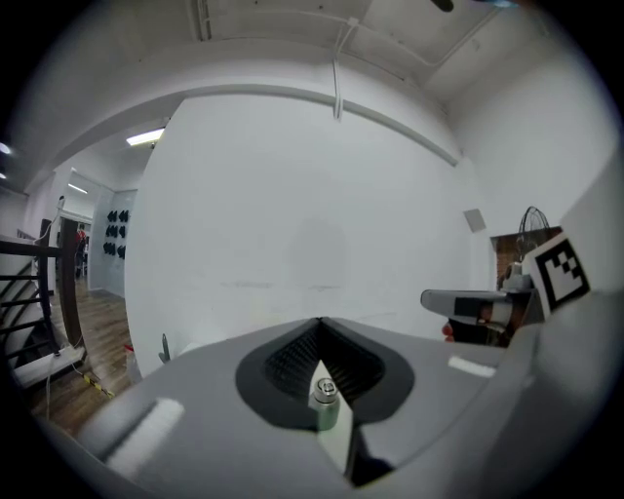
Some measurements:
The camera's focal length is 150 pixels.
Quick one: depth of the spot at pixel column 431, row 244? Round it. Roughly 0.78 m.
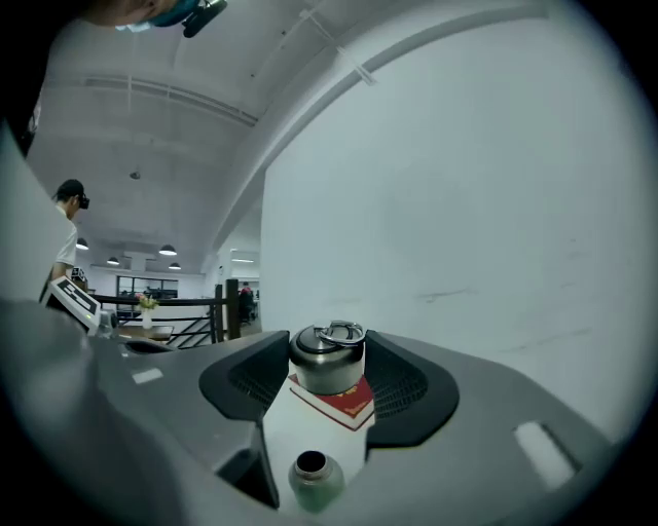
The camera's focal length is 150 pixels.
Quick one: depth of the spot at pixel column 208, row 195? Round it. Roughly 3.10 m.
